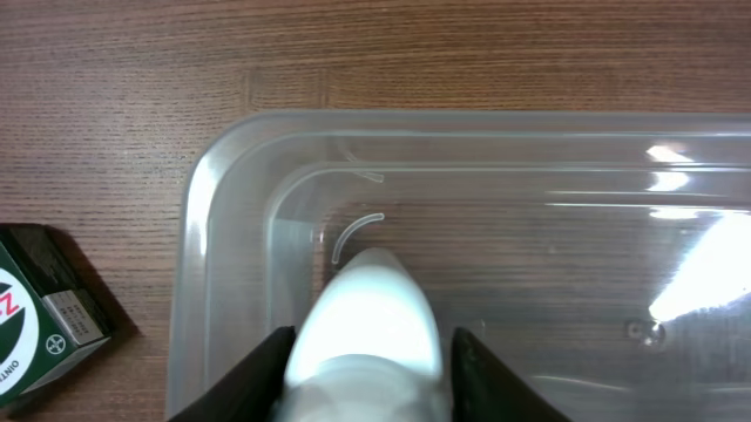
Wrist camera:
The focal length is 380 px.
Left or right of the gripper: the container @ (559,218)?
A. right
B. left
A.
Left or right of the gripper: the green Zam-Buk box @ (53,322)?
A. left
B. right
A.
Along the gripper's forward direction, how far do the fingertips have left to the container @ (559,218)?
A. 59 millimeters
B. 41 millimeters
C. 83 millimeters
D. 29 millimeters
C.
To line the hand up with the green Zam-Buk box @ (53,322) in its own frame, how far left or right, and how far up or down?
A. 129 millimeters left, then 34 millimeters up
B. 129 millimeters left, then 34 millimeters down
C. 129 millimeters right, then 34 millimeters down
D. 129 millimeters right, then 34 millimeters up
B.
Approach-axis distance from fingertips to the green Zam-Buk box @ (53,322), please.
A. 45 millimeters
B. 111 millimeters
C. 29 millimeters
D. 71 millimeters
A.
